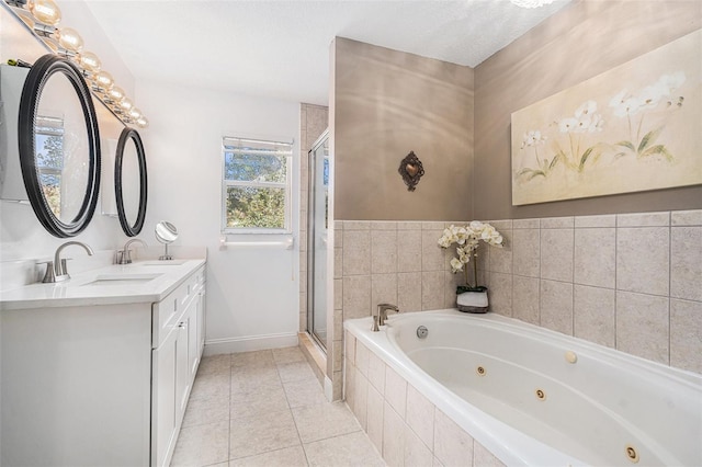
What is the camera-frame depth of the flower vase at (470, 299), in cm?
209.0
